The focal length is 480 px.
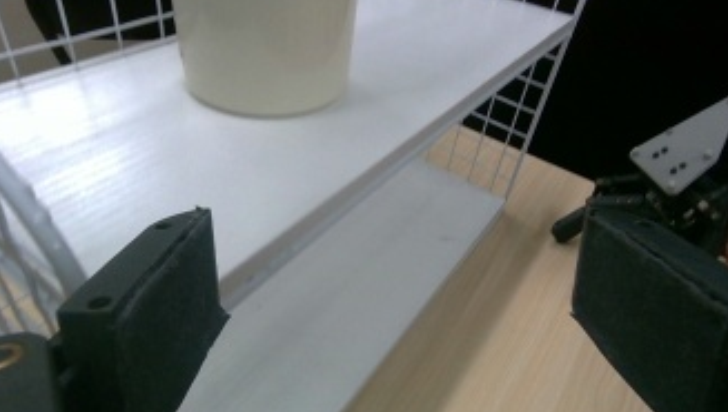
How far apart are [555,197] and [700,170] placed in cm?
18.3

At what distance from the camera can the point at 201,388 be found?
0.306m

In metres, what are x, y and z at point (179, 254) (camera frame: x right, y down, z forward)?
(-0.031, 0.008, 0.080)

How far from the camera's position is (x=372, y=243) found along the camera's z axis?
0.426 meters

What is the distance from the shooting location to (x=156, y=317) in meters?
0.073

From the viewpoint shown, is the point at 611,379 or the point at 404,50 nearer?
the point at 404,50

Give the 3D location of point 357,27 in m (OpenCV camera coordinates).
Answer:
(-0.004, -0.111, 0.300)

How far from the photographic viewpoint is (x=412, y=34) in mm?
303

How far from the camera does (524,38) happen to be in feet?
1.059

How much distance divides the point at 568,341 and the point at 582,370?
26mm

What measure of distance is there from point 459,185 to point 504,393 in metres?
0.223

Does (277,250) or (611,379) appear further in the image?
(611,379)

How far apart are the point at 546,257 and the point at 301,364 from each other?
10.26 inches

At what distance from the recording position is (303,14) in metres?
0.181

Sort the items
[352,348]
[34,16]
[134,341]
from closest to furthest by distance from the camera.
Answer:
[134,341] → [352,348] → [34,16]

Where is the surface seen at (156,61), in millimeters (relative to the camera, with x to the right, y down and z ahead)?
(-102, -71, 234)

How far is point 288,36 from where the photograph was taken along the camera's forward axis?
0.184 meters

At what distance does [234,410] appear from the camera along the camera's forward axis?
29.8 centimetres

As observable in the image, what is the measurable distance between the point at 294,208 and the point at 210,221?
69 mm

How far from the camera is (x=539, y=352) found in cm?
37.8

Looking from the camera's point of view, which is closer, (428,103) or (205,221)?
(205,221)

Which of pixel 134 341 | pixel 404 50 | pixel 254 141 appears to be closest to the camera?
pixel 134 341

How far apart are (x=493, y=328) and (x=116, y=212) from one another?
315mm
